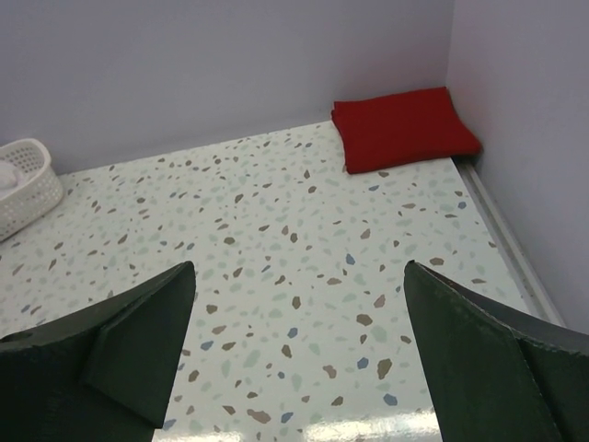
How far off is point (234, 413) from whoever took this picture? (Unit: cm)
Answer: 43.1 cm
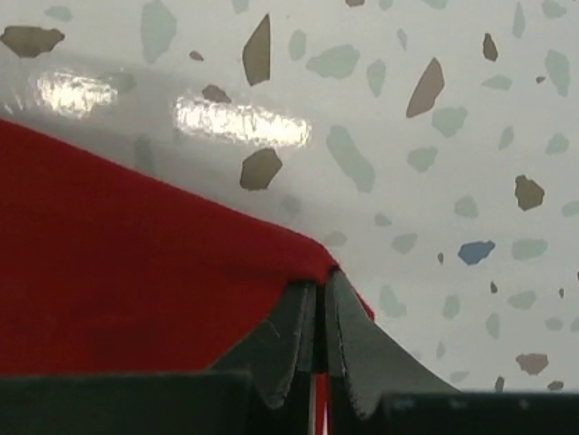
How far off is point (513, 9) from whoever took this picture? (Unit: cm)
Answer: 23.6 cm
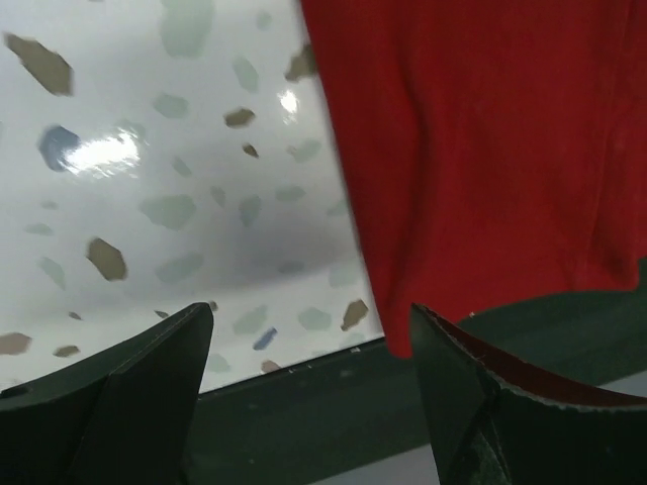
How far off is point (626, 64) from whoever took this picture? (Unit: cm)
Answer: 15.6 cm
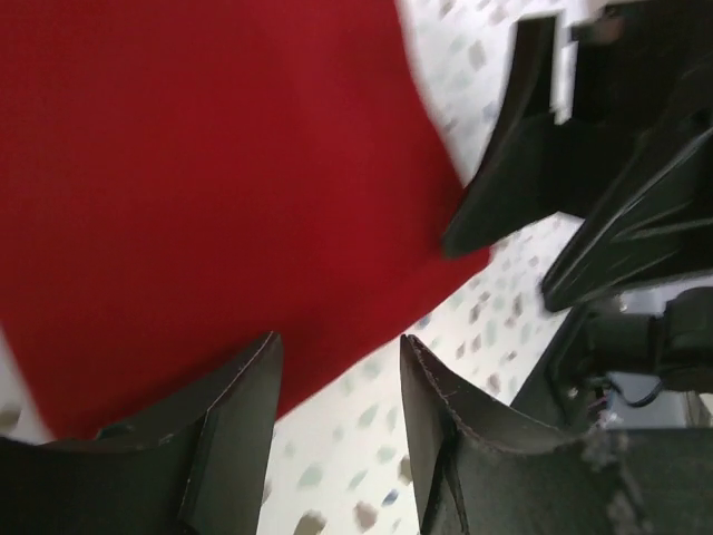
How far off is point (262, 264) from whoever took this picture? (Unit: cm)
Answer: 17.7 cm
